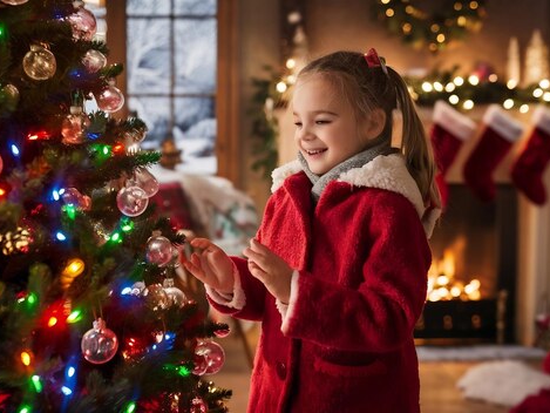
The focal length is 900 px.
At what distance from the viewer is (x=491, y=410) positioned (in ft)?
11.7

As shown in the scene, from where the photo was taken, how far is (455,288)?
15.5 ft

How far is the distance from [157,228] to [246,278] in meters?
0.22

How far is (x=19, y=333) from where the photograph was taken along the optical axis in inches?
41.7

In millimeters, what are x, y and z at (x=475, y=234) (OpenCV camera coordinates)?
(1079, 148, 4870)

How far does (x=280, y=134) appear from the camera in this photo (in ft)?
15.2

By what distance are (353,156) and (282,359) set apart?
36cm

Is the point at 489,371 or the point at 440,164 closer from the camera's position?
the point at 440,164

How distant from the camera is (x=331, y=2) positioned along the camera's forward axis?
4.96 meters

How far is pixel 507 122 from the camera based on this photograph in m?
4.50

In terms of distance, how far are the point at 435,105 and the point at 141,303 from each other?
11.1 feet

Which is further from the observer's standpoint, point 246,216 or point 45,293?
point 246,216

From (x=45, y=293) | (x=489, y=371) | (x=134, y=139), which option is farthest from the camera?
(x=489, y=371)

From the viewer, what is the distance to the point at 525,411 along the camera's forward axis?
131 inches

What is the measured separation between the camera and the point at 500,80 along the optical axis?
4712 millimetres

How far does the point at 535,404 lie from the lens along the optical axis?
11.1 feet

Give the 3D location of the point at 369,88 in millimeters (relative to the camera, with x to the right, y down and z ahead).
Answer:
(156, -193, 1482)

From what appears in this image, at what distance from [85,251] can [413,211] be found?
1.70 feet

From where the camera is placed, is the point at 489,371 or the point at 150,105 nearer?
the point at 489,371

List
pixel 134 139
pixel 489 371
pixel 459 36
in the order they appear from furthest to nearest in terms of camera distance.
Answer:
pixel 459 36 > pixel 489 371 > pixel 134 139

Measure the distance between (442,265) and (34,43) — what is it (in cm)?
389

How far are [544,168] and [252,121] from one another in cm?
157

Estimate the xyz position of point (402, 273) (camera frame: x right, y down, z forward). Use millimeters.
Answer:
(190, 100, 1341)
